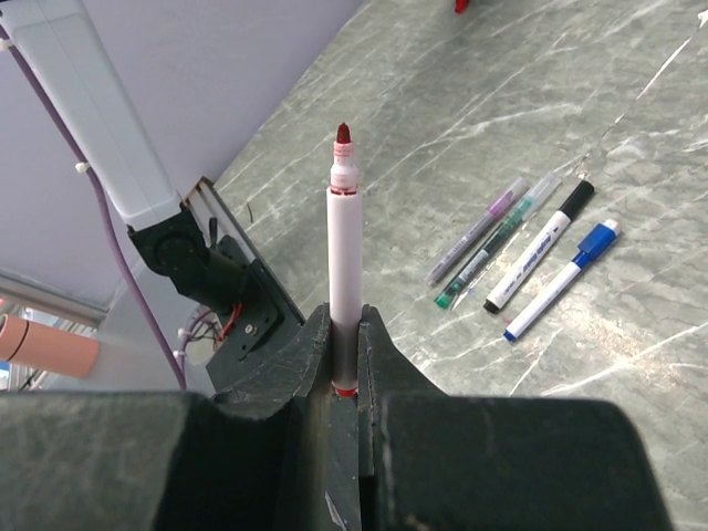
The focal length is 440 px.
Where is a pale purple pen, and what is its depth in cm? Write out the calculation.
Position in the image: (498, 209)
Edge pixels: (426, 281), (524, 182)
Size in the image = √((524 - 426)² + (281 - 182)²) = 139 px
Real size ≈ 11.7 cm
Distance = focal length × real size / size in the image = 440 × 11.7 / 139 = 37.0 cm
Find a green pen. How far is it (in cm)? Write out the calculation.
Position in the image: (537, 196)
Edge pixels: (437, 304), (556, 174)
Size in the image = √((556 - 437)² + (304 - 174)²) = 176 px
Real size ≈ 14.3 cm
Distance = focal length × real size / size in the image = 440 × 14.3 / 176 = 35.8 cm
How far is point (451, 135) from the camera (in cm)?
44.4
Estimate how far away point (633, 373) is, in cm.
26.4
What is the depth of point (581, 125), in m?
0.361
